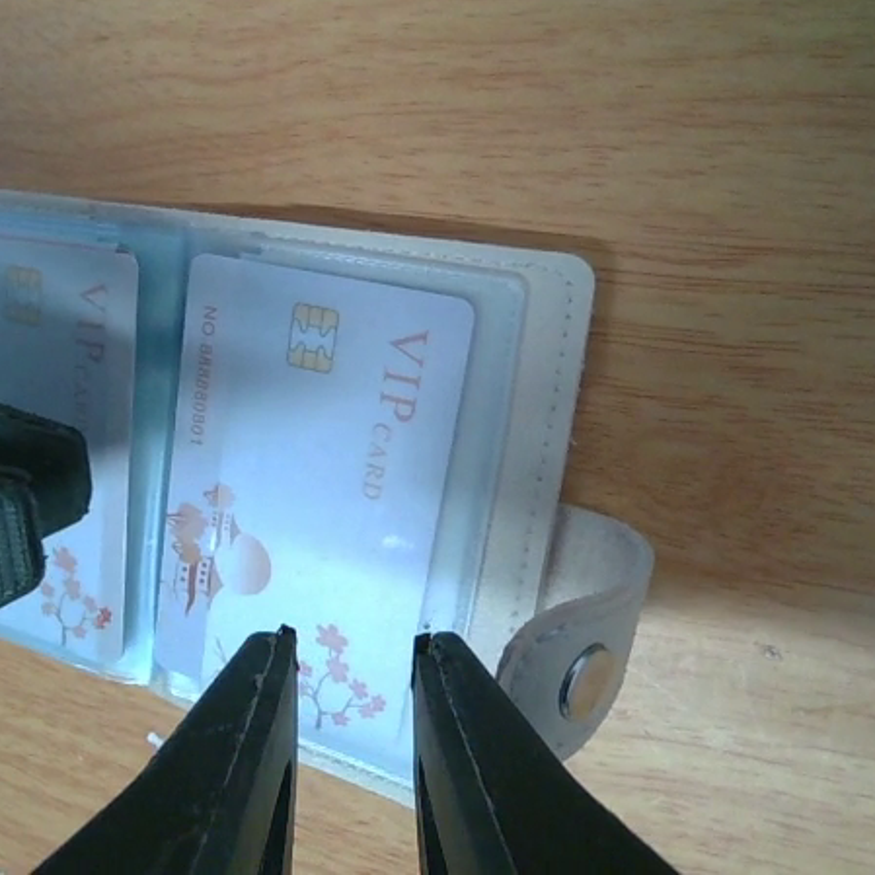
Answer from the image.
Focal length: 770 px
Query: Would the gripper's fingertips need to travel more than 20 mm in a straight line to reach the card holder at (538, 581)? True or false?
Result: true
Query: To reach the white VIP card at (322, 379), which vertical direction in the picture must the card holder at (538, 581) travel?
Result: up
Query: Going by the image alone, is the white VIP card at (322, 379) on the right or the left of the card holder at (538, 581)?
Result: left
